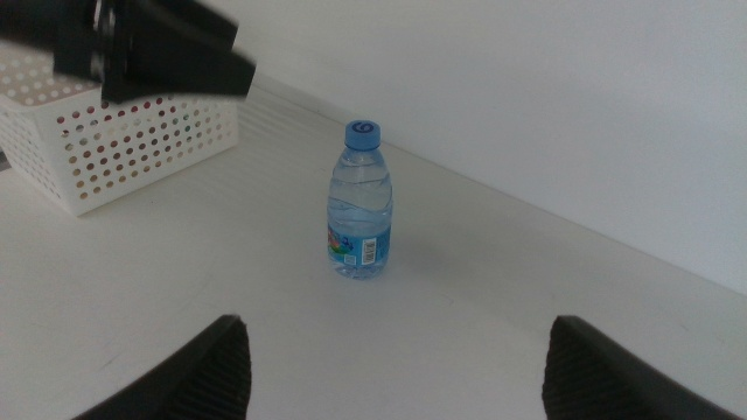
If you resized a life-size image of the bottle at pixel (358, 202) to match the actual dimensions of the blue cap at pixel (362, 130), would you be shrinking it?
yes
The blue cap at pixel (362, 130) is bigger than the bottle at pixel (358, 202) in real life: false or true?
false
